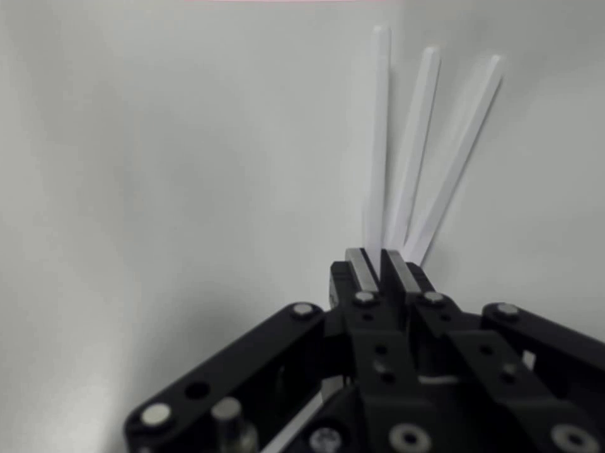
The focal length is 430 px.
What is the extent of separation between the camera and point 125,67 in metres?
0.16

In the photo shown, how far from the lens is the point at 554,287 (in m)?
0.20

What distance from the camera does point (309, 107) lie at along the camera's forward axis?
6.63 inches

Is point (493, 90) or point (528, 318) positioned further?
point (493, 90)

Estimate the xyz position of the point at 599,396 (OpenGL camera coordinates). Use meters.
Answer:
(0.068, -0.039, -0.101)

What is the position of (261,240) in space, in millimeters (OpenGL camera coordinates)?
(-18, -6, -187)

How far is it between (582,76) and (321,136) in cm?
10.2

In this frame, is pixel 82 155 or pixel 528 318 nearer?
pixel 528 318

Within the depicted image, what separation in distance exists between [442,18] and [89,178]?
0.15 metres

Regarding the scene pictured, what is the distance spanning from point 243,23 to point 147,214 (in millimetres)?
85

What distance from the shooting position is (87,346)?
0.20m

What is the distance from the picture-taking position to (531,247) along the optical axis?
0.19 m

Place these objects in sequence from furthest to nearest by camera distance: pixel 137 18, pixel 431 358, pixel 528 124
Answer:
pixel 528 124
pixel 137 18
pixel 431 358

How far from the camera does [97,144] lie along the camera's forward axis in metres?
0.17

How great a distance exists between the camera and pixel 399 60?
16.4 cm

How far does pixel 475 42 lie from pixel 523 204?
70 mm

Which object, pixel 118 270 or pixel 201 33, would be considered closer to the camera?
pixel 201 33

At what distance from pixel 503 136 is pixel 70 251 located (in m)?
0.19

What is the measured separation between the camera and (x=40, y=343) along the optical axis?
0.20 meters

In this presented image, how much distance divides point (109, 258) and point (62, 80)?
0.07 metres

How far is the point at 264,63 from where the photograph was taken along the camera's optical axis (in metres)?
0.16

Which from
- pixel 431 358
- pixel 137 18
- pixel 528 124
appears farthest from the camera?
pixel 528 124

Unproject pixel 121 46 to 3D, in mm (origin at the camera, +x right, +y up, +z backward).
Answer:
(-67, 67, -157)
